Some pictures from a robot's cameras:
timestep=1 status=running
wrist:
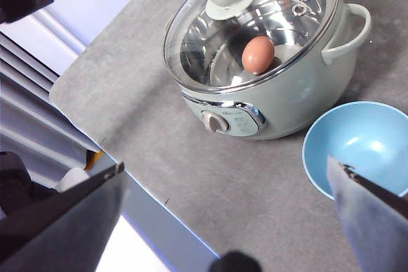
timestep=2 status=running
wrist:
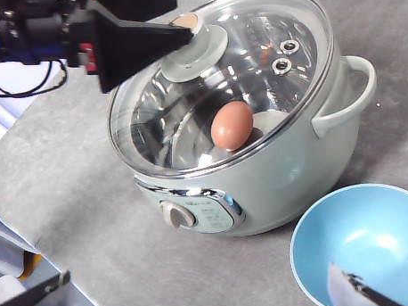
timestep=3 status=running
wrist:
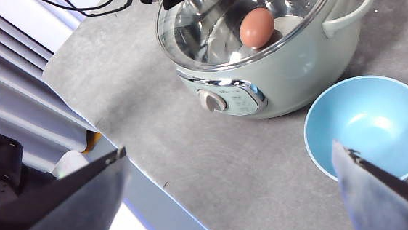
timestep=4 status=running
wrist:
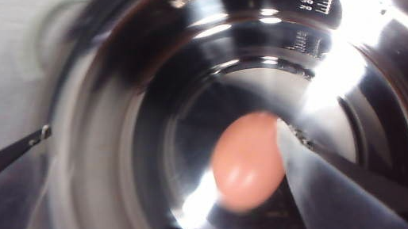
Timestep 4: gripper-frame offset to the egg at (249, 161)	5 cm to the right; 5 cm down; 5 cm forward
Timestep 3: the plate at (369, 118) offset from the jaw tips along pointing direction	22 cm
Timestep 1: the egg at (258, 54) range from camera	43 cm
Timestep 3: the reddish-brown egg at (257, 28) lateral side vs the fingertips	Right
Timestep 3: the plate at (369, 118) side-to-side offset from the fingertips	15 cm to the right
